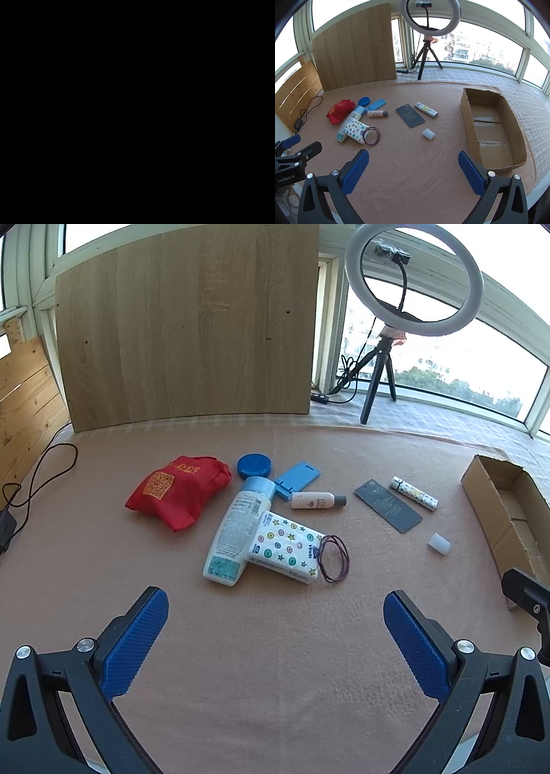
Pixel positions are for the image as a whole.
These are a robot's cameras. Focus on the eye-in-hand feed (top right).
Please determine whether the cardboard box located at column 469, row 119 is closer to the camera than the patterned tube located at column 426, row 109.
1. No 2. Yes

2. Yes

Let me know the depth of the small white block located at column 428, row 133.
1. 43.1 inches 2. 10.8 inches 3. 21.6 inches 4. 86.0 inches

2. 10.8 inches

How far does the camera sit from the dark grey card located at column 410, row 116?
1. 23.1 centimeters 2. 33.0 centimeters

2. 33.0 centimeters

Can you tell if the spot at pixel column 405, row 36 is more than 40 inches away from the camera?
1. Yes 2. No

2. No

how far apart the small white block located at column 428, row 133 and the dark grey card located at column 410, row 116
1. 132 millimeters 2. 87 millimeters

2. 87 millimeters

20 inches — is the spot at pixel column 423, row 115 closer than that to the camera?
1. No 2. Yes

2. Yes

